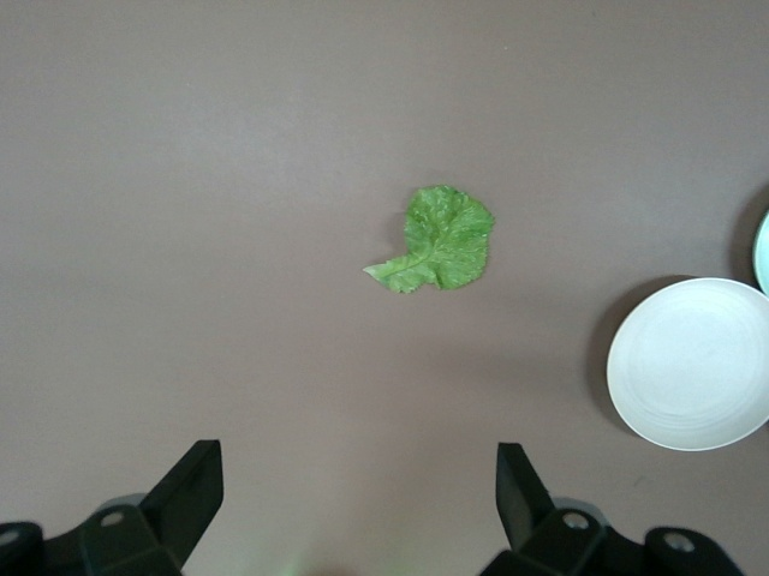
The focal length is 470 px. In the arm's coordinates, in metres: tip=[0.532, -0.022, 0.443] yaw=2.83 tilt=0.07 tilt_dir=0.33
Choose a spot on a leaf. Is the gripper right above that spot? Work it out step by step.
Leaf: pixel (449, 225)
Where the gripper would land: (400, 295)
Gap right in the image ≈ 0.063 m
Gap up in the image ≈ 0.089 m
Image right, in the arm's axes = (cos(yaw), sin(yaw)) = (cos(2.83), sin(2.83)) = (-0.952, 0.307)
Image up, in the arm's axes = (-sin(yaw), cos(yaw)) = (-0.307, -0.952)
Move = gap right × image right + gap up × image up = 0.063 × (-0.952, 0.307) + 0.089 × (-0.307, -0.952) = (-0.087, -0.065) m
New position = tip + move = (0.532, -0.022) + (-0.087, -0.065) = (0.445, -0.087) m
Length of the move = √((-0.087)² + (-0.065)²) = 0.109 m
Lined up (within 0.02 m)? 0.109 ≥ 0.02, so no
